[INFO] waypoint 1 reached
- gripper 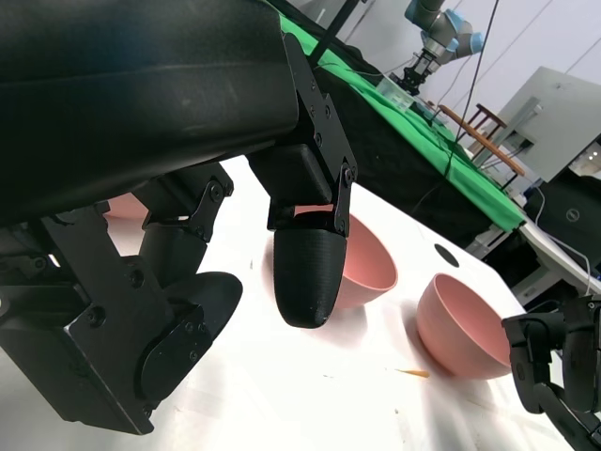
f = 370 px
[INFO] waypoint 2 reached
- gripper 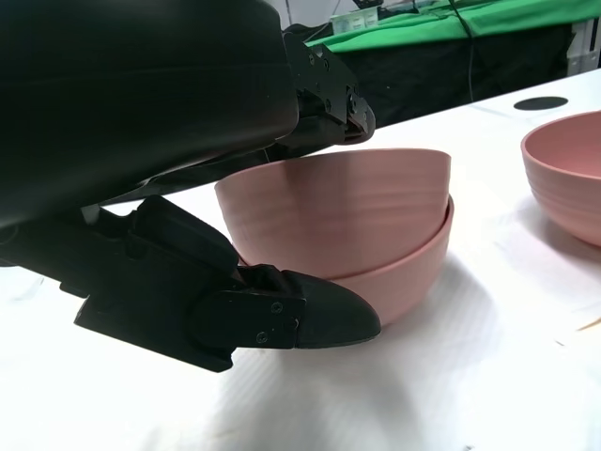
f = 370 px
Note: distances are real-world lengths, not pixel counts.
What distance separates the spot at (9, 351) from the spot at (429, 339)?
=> The distance separating the spot at (9, 351) and the spot at (429, 339) is roughly 28cm.
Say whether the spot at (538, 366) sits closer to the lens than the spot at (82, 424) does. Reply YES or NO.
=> YES
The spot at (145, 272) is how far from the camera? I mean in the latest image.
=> The camera depth at the spot at (145, 272) is 8cm.
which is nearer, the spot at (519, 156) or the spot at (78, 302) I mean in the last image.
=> Comparing how far the spot at (519, 156) and the spot at (78, 302) are from the camera, the nearer is the spot at (78, 302).
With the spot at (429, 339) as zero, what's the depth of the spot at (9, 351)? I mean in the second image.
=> Behind the spot at (429, 339), at a greater camera distance, sits the spot at (9, 351), by 7cm.
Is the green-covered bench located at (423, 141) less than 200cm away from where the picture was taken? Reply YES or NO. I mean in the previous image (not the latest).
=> YES
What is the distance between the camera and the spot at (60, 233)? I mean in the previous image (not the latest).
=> The spot at (60, 233) sits 7cm from the camera.
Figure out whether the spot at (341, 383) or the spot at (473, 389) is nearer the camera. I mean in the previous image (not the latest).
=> Comparing the spot at (473, 389) with the spot at (341, 383), the nearer to the camera is the spot at (341, 383).
